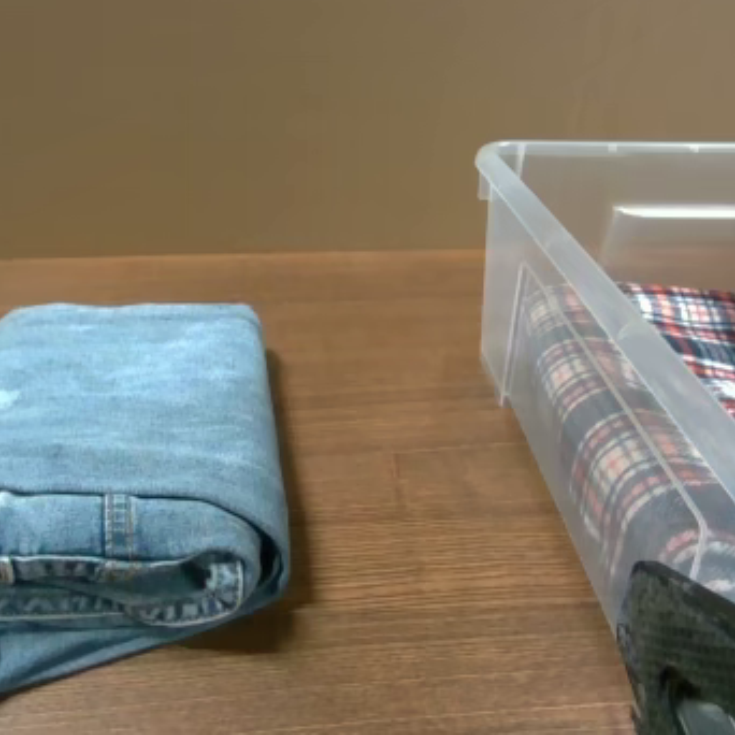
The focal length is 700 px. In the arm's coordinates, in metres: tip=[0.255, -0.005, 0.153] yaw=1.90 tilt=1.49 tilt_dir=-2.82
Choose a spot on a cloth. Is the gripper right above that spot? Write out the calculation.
Cloth: at (80, 488)
Spot straight below the gripper: below the picture
Offset right in the picture ≈ -0.083 m
Offset up in the picture ≈ 0.150 m
Picture right, in the arm's axes = (cos(yaw), sin(yaw)) = (cos(1.90), sin(1.90)) = (-0.323, 0.946)
Picture up, in the arm's axes = (-sin(yaw), cos(yaw)) = (-0.946, -0.323)
Move = offset right × picture right + offset up × picture up = -0.083 × (-0.323, 0.946) + 0.150 × (-0.946, -0.323) = (-0.115, -0.127) m
Target = tip + move = (0.255, -0.005) + (-0.115, -0.127) = (0.140, -0.132) m
Distance to move = √((-0.115)² + (-0.127)²) = 0.171 m
Lined up (within 0.02 m)? 0.171 ≥ 0.02, so no
